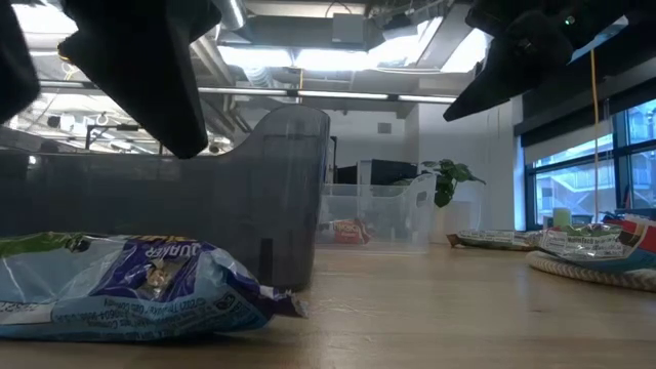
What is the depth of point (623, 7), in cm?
31.9
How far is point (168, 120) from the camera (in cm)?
11.6
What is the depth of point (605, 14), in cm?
31.9
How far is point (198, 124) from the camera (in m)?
0.114
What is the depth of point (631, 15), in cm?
34.3
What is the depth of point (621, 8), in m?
0.319
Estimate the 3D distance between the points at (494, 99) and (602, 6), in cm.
12.4
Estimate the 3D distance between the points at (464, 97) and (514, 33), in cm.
7.6
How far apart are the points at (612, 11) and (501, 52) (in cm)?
11.4
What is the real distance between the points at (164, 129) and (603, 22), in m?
0.407
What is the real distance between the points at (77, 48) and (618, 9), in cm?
43.4
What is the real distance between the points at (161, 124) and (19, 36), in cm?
5.8
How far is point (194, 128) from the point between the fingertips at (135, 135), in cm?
2.9
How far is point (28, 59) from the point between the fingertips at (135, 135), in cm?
2.9
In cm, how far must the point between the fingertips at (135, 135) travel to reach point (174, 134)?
3.0
